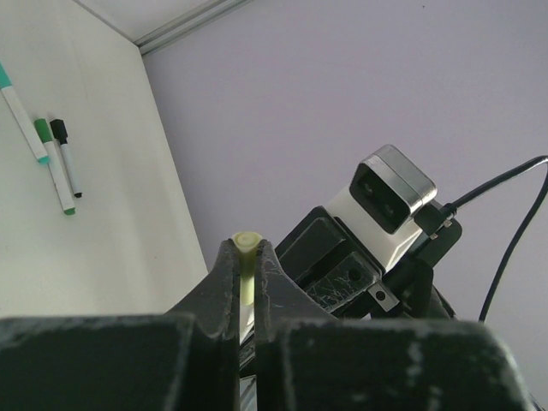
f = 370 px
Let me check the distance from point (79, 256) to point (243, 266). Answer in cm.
38.6 centimetres
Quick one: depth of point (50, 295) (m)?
0.370 metres
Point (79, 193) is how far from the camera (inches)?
17.9 inches
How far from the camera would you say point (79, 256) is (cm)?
42.6 centimetres
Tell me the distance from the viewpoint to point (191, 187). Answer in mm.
805 millimetres
